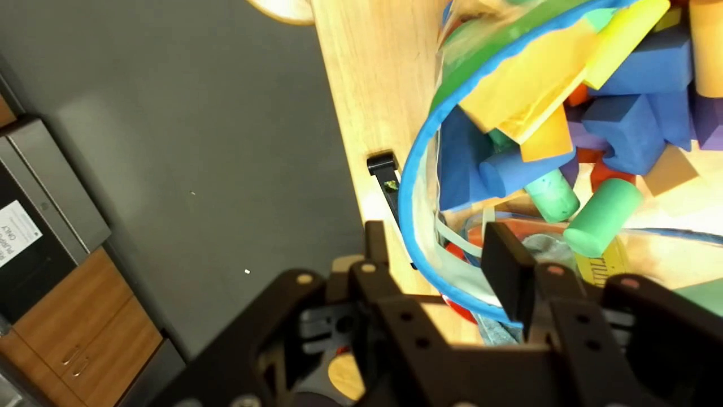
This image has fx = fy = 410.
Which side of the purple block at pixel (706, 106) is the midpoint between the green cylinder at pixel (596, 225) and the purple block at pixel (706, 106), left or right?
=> left
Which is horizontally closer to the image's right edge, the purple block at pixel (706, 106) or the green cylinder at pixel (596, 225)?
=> the purple block
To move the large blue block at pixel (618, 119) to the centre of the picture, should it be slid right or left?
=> left
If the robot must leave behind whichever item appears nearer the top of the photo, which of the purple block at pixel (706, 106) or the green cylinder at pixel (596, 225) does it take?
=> the green cylinder
